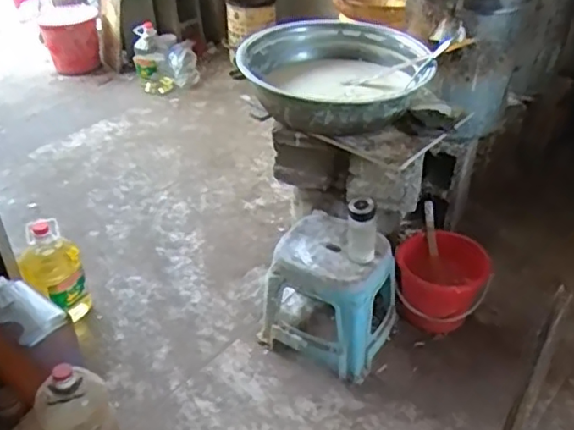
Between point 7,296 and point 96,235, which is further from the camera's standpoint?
point 96,235

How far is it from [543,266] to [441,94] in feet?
2.66

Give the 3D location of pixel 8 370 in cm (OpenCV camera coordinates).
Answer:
(-69.6, 38.9, 150.5)

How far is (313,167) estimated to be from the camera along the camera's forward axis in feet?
6.02

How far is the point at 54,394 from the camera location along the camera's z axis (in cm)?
131.3

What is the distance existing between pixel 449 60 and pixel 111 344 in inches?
55.18

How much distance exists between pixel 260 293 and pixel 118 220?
73.6 cm

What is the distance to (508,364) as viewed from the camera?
1782 millimetres

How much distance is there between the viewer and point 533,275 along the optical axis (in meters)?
2.24

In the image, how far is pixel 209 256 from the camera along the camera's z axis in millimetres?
2207

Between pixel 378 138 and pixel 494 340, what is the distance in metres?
0.72

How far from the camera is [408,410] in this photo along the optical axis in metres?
1.68

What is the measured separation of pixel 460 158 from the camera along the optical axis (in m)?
2.10

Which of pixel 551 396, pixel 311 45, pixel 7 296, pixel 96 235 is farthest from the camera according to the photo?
pixel 96 235

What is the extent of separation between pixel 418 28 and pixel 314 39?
0.34 m

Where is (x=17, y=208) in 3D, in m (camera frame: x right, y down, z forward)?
(-1.126, -0.027, 2.512)

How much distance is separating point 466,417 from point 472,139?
919mm

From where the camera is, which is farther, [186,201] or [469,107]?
[186,201]

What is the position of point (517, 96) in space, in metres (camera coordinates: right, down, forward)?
(0.891, -0.460, 2.323)

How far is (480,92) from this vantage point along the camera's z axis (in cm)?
198.5

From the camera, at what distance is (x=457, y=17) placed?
187.6cm

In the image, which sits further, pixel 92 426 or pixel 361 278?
pixel 361 278

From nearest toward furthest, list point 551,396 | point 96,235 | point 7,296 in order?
point 7,296, point 551,396, point 96,235
